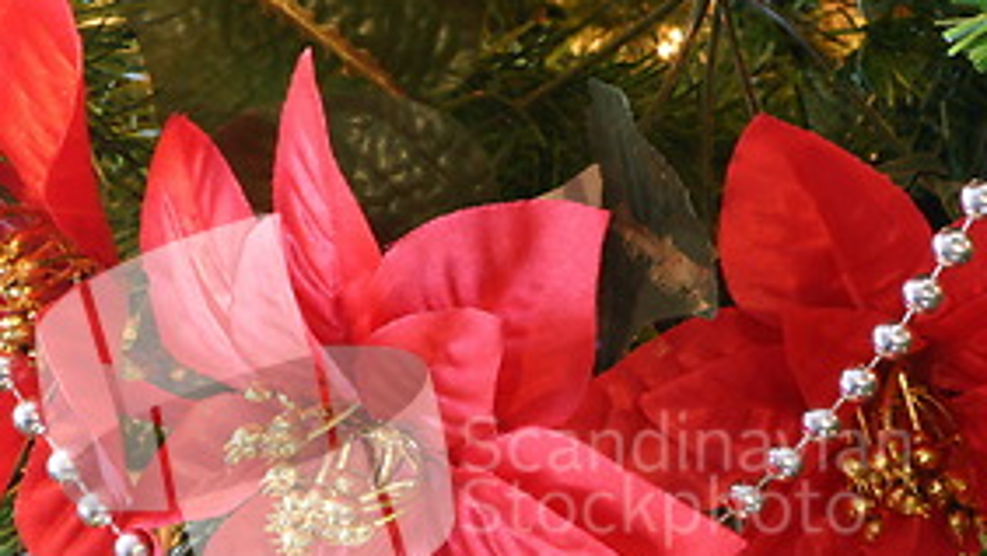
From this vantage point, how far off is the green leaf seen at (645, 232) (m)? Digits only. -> 0.59
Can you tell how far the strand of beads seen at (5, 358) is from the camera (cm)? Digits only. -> 62
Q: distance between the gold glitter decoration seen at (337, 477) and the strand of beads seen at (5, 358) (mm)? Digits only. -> 92
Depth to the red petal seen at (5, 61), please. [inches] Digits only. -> 24
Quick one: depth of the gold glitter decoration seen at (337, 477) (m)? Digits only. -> 0.58
